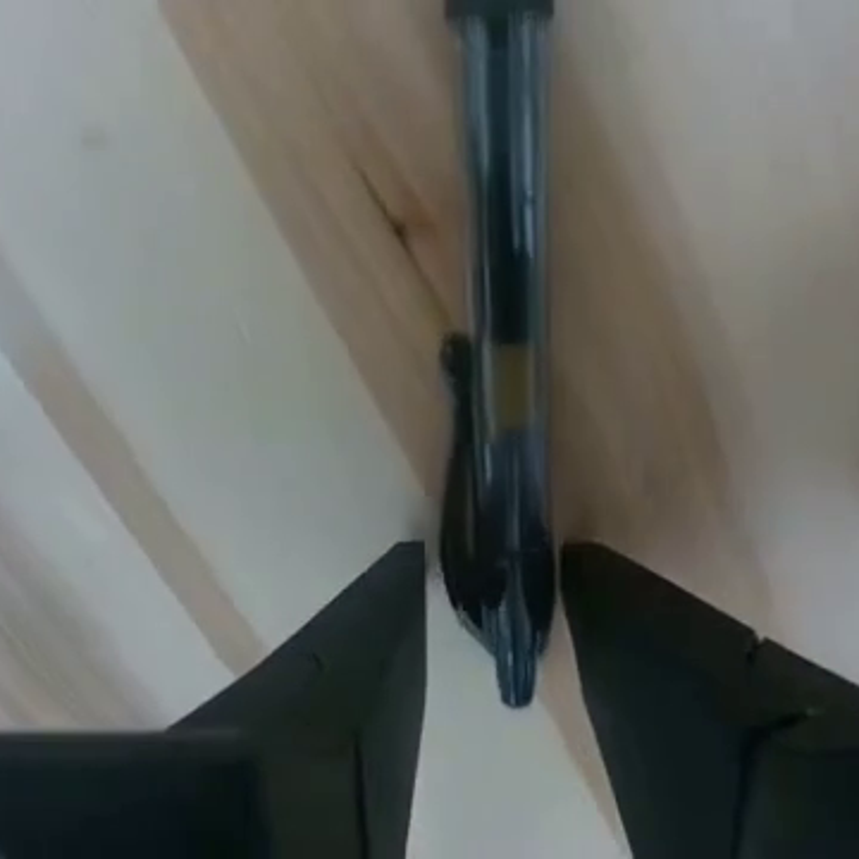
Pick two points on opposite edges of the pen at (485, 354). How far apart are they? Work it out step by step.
Real size ≈ 1.2 cm
Opposite edges: (442, 354), (547, 354)
Size in the image = 547 − 442 = 105 px
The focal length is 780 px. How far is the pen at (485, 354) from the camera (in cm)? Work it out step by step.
Depth = focal length × real size ÷ size in the image = 780 × 1.2 ÷ 105 = 8.9 cm
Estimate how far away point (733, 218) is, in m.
0.081
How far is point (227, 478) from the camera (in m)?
0.097
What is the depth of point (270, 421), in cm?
9.4
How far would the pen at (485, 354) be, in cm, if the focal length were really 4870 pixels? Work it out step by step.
Depth = focal length × real size ÷ size in the image = 4870 × 1.2 ÷ 105 = 55.7 cm
